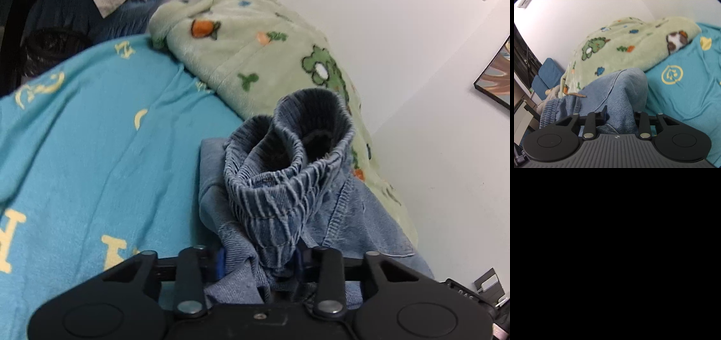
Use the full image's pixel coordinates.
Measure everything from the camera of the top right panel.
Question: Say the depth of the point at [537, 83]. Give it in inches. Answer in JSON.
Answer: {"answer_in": 39.5}

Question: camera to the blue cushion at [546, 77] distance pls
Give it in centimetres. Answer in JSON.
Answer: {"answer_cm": 100.0}

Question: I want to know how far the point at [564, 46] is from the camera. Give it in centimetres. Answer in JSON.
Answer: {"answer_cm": 93.1}

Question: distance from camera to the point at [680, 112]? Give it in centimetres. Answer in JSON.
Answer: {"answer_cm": 15.4}

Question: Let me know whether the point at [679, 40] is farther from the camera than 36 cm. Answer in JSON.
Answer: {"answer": false}

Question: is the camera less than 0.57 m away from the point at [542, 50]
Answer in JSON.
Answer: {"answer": false}

